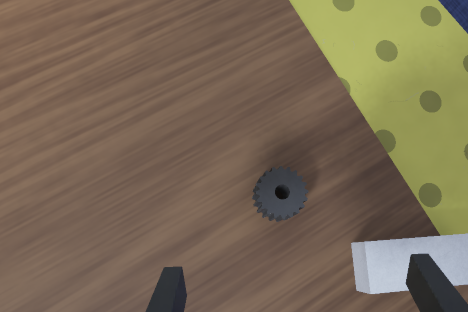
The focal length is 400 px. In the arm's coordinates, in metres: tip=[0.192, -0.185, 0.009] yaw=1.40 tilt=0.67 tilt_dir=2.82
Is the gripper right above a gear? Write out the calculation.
Gear: at (286, 188)
Where the gripper would land if it went straight down: (261, 266)
Error right in the image ≈ 0.012 m
Error up in the image ≈ 0.036 m
Image right, in the arm's axes = (cos(yaw), sin(yaw)) = (cos(1.40), sin(1.40)) = (0.170, 0.985)
Image up, in the arm's axes = (-sin(yaw), cos(yaw)) = (-0.985, 0.170)
Move = error right · image right + error up · image up = 0.012 · (0.170, 0.985) + 0.036 · (-0.985, 0.170) = (-0.033, 0.018) m
Target = tip + move = (0.192, -0.185) + (-0.033, 0.018) = (0.159, -0.167) m
Length of the move = √((-0.033)² + 0.018²) = 0.038 m
Lined up (within 0.02 m)? 0.038 ≥ 0.02, so no
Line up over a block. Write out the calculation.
Block: at (393, 259)
Where the gripper would land if it went straight down: (261, 266)
Error right in the image ≈ 0.060 m
Error up in the image ≈ 0.000 m
Image right, in the arm's axes = (cos(yaw), sin(yaw)) = (cos(1.40), sin(1.40)) = (0.170, 0.985)
Image up, in the arm's axes = (-sin(yaw), cos(yaw)) = (-0.985, 0.170)
Move = error right · image right + error up · image up = 0.060 · (0.170, 0.985) + 0.000 · (-0.985, 0.170) = (0.010, 0.059) m
Target = tip + move = (0.192, -0.185) + (0.010, 0.059) = (0.202, -0.126) m
Length of the move = √(0.010² + 0.059²) = 0.060 m
Lined up before moving (within 0.02 m)? 0.060 ≥ 0.02, so no
